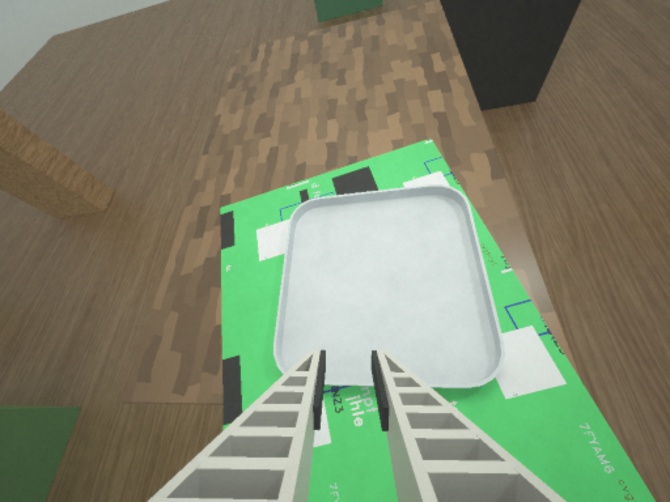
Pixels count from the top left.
How far does the hand need to go straight ahead to be even with the surface at (370, 175) (cm)?
35.9 cm
what's the in-plane offset to the surface at (370, 175) from the tool tip's line
Measure in cm.
Right 4.5 cm; up 11.1 cm
Report the horizontal and vertical correction that brings the gripper in line with the surface at (364, 232). Measure in cm.
Right 3.1 cm; up 2.5 cm
Where is the tray near (389, 288) left-right relative to the gripper fingers, and how far (cm)?
Right 5.9 cm
does the gripper need to shift right to line up with the surface at (200, 336)
No
How much more must the gripper move forward for its fingers to be level with the surface at (364, 232) (cm)?
29.0 cm
How far to go forward till I'm level with the tray near (389, 288) (cm)?
23.0 cm
